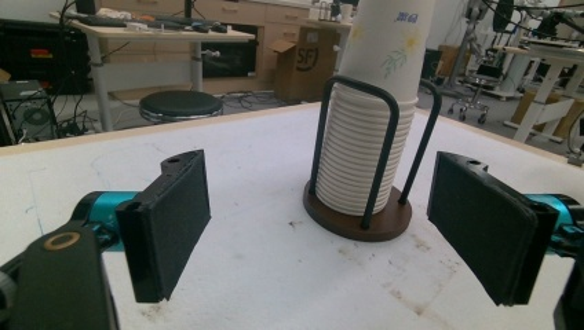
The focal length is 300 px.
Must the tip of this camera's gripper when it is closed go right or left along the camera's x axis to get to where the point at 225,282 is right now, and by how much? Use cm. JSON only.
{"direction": "left", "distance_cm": 5.6}

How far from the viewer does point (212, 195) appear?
0.963 feet

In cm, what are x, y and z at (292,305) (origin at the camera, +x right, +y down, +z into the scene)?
(0.0, 9.3, 19.7)

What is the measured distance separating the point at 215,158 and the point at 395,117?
0.224 metres

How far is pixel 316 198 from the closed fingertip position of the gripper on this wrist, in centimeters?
18.0

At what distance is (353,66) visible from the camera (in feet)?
0.753

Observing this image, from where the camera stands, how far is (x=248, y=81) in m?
2.841

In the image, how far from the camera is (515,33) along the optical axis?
400.1cm

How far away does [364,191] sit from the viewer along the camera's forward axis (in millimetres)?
260

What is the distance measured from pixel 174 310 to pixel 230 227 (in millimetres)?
84

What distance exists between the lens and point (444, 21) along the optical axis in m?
4.051

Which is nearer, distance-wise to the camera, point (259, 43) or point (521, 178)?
point (521, 178)

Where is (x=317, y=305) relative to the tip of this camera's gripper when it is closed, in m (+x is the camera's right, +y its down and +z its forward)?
(0.007, 0.087, 0.085)

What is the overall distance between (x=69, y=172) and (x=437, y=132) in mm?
557

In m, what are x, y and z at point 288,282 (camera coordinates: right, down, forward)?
(-0.003, 0.084, 0.213)

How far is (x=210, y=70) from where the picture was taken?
8.559 ft

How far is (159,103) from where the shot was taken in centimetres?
111.6

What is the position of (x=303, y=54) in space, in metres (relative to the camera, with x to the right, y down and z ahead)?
(0.098, -0.945, 2.549)

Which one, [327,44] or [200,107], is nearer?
[200,107]

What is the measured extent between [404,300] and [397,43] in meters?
0.183

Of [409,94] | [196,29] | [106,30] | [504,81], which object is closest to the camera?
[409,94]

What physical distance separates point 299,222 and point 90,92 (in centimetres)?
228.0

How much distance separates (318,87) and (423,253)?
2655 millimetres

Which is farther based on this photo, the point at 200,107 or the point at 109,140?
the point at 200,107

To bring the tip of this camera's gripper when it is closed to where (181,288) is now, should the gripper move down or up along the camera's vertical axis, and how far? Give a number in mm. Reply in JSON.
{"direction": "down", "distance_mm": 75}

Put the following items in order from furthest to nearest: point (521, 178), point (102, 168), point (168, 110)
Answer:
point (168, 110) > point (521, 178) > point (102, 168)

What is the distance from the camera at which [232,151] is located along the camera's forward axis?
381 mm
